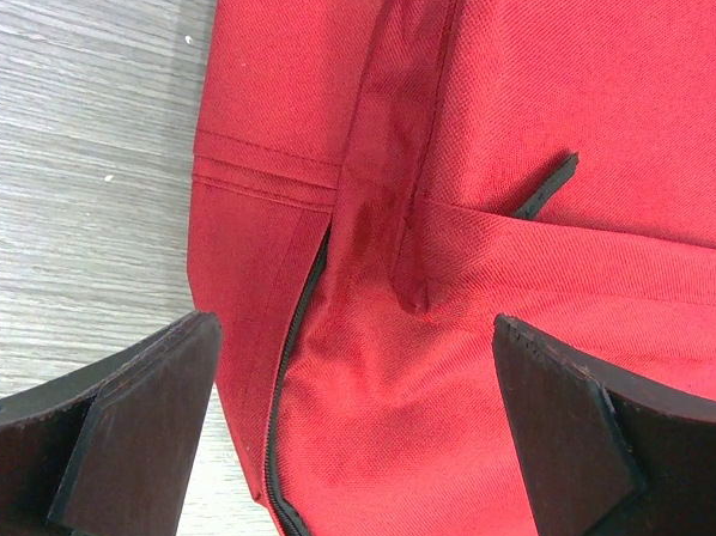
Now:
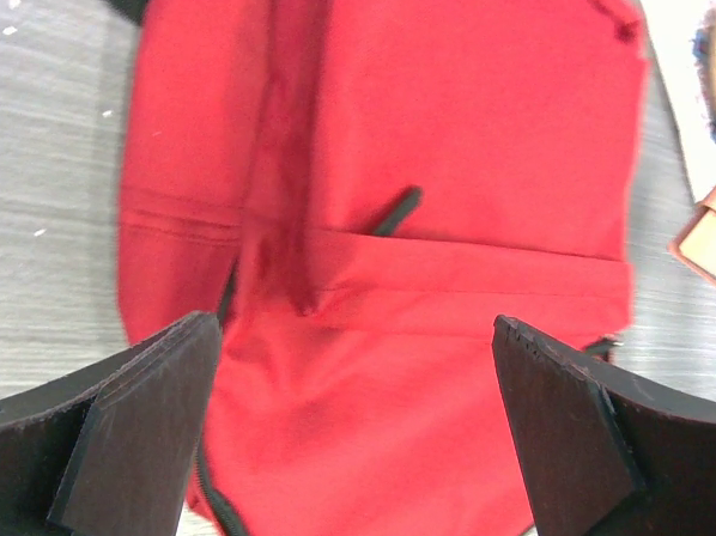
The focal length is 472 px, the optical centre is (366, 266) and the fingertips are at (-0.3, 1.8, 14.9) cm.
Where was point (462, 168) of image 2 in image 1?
[634, 131]
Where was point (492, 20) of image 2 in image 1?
out of view
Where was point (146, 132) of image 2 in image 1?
[230, 62]
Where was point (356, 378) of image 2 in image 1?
[463, 386]
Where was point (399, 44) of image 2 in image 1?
out of view
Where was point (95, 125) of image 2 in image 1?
[173, 52]
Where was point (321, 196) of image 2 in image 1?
[449, 160]
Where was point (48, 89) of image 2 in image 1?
[123, 5]
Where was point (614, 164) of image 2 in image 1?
out of view
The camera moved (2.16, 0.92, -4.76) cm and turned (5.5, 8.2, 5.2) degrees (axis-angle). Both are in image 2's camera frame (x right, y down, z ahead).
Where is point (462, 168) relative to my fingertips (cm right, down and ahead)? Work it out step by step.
Match in image 1: (634, 131)
Lens distortion: small
Without the rotation = (634, 131) rotated by (-5.5, -8.2, -5.2) degrees = (536, 167)
Parallax in x = 536 - 462 = 74 px
Pixels from centre = 536 - 366 = 170 px
Depth = (focal length * move right - pixels from centre * move ahead) / parallax = (472 * 2.16 - 170 * (-4.76)) / 74 = (1019.52 - (-809.2)) / 74 = 1828.72 / 74 = 24.7 cm
Right of the camera = (x - centre x) * depth / focal length = (462 - 366) * 24.7 / 472 = 5.0 cm
Down from the camera = (y - centre y) * depth / focal length = (168 - 266) * 24.7 / 472 = -5.1 cm
Offset = (right, down, depth) - fingertips = (5.0, -5.1, 24.7) - (-0.3, 1.8, 14.9) = (5.3, -6.9, 9.8) cm
Between the fingers? no
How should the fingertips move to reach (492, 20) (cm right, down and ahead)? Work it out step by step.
Match in image 1: out of view, so can't triangulate
Depth ~ 23.8 cm
Right of the camera ~ 6.4 cm
Down from the camera ~ -12.6 cm
Offset = (right, down, depth) - fingertips = (6.4, -12.6, 23.8) - (-0.3, 1.8, 14.9) = (6.7, -14.4, 8.9) cm
Between the fingers? no
